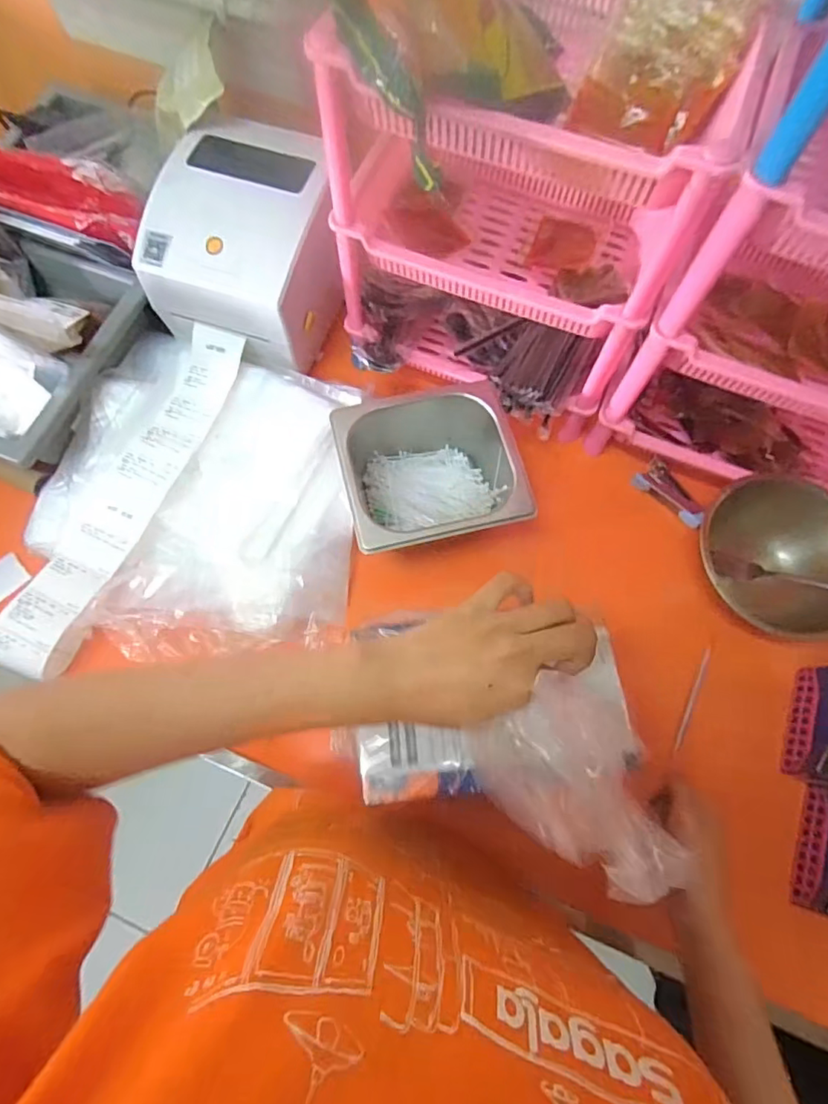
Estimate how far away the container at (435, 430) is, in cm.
57.6
